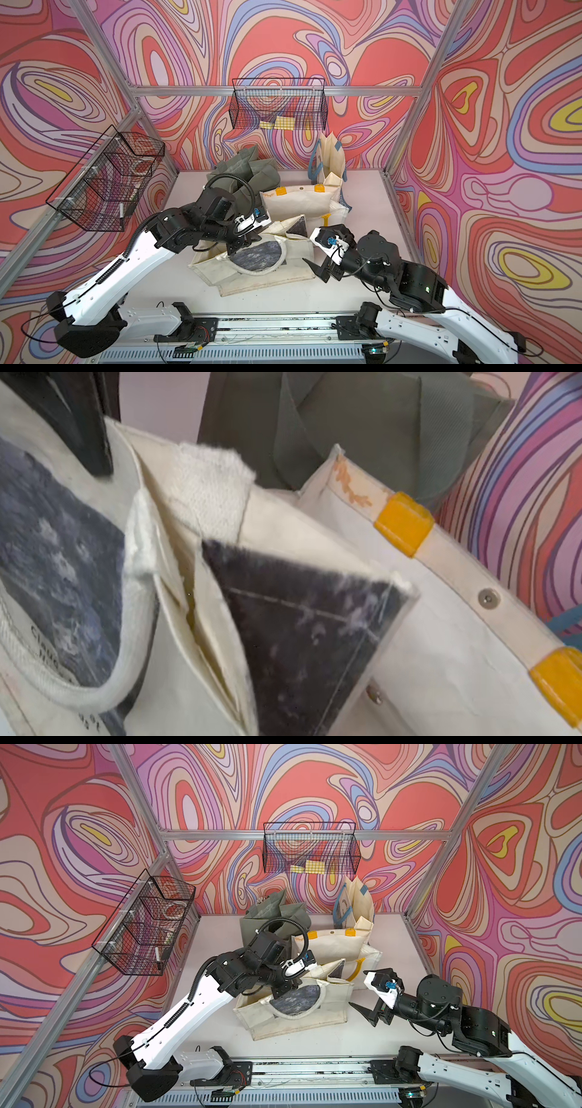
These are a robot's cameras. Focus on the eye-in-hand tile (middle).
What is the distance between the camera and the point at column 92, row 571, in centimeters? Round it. about 25 cm
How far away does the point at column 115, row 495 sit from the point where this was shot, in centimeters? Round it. about 21 cm
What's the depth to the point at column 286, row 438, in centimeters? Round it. about 40 cm
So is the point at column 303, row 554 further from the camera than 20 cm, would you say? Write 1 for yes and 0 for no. 0
